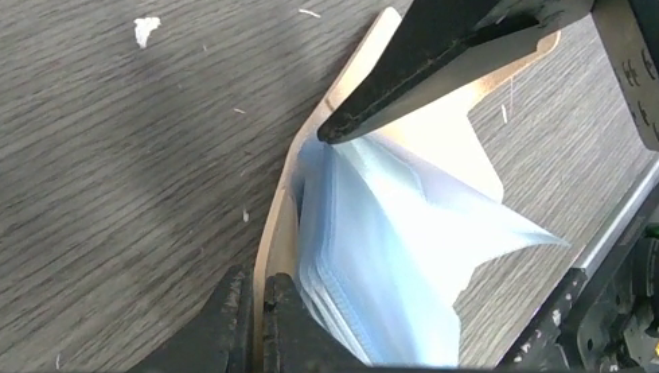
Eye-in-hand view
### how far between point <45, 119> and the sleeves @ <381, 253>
Taking depth into account, point <45, 119> and the sleeves @ <381, 253> are 9.6 cm apart.

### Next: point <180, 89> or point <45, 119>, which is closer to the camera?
Comparing point <180, 89> and point <45, 119>, the smaller distance from the camera belongs to point <45, 119>.

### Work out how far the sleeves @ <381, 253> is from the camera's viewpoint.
Measured from the camera, the sleeves @ <381, 253> is 16.3 cm away.

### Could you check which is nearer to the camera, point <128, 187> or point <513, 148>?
Between point <128, 187> and point <513, 148>, the one more in the foreground is point <128, 187>.

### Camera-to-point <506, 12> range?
Point <506, 12> sits 11.5 cm from the camera.

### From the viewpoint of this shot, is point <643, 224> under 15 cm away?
No.

